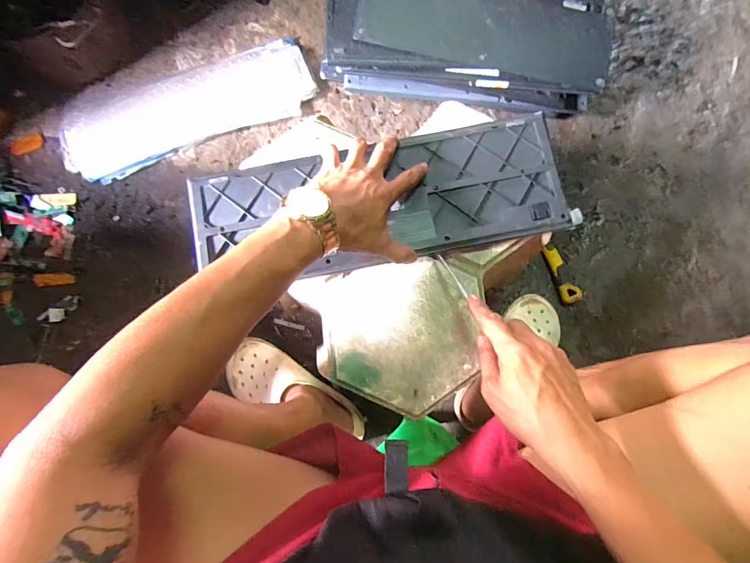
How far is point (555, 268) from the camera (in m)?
0.72
